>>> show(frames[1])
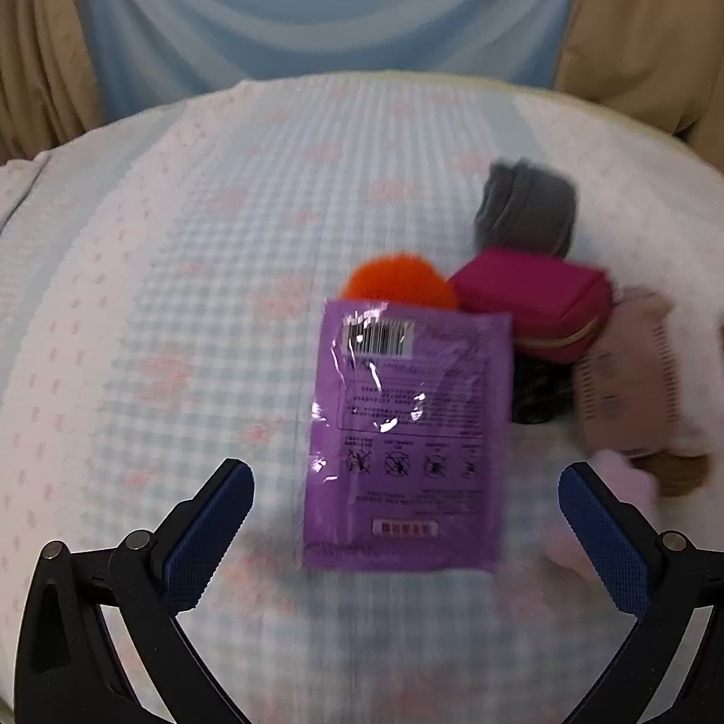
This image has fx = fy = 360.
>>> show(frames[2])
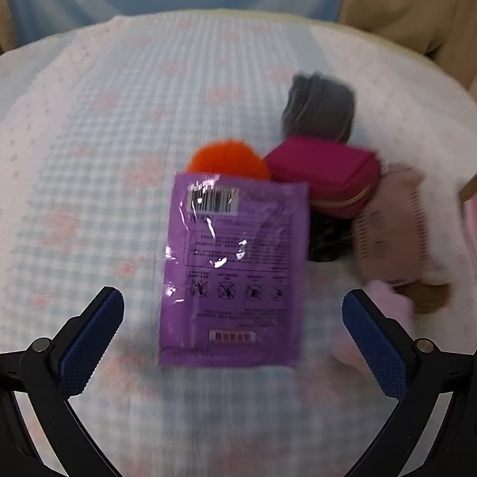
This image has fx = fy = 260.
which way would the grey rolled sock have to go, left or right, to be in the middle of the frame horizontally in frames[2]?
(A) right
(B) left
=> B
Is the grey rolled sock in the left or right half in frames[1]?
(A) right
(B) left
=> A
